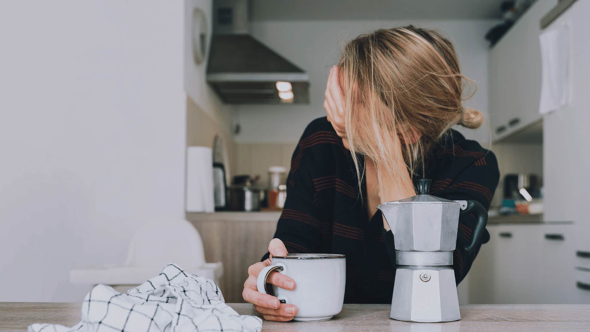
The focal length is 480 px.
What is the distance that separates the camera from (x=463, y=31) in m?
3.35

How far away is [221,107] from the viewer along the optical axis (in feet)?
9.52

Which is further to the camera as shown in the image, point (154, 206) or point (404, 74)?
point (154, 206)

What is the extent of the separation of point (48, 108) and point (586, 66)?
2.09 meters

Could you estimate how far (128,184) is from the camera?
6.13 ft

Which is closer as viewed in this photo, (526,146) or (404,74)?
(404,74)

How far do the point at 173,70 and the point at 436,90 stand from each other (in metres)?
1.35

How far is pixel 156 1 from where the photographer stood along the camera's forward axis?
1.93 metres

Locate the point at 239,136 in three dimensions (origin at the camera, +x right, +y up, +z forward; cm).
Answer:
(-39, 21, 339)

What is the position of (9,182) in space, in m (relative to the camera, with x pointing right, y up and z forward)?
(-0.98, -0.06, 1.64)

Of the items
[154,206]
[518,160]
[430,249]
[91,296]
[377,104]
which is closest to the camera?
[91,296]

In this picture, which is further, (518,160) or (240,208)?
(518,160)

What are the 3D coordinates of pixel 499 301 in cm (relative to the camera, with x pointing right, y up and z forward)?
(110, -73, 258)

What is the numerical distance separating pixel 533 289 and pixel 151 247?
5.76 ft

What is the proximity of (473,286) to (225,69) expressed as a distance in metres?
1.85

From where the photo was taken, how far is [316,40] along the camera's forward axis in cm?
336

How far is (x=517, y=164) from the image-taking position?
3252 mm

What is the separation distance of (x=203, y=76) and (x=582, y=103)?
1.68 m

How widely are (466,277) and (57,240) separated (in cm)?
195

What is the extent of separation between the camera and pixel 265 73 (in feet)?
7.99

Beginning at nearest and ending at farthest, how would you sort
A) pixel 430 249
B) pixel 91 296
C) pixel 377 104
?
pixel 91 296 < pixel 430 249 < pixel 377 104

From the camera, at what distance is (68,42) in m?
1.83

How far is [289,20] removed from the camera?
3.36 metres
